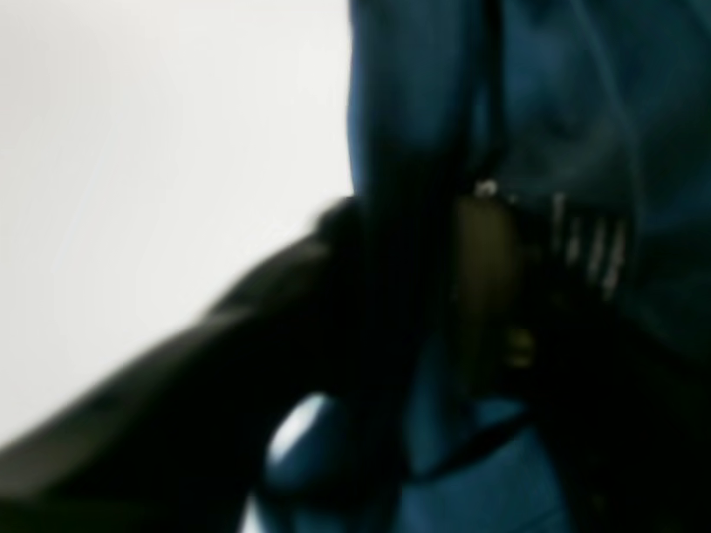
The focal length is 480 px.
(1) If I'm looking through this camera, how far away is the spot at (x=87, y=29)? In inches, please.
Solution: Around 6.5 in.
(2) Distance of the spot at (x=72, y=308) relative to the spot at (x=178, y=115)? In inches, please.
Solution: Estimated: 3.0 in.
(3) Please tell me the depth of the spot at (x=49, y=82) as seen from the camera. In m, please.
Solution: The camera is 0.173 m from the spot at (x=49, y=82).
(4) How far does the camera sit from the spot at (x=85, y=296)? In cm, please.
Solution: It's about 17.1 cm away.
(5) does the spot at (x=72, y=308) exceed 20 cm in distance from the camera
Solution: Nope
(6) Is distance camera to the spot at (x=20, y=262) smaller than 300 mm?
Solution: Yep
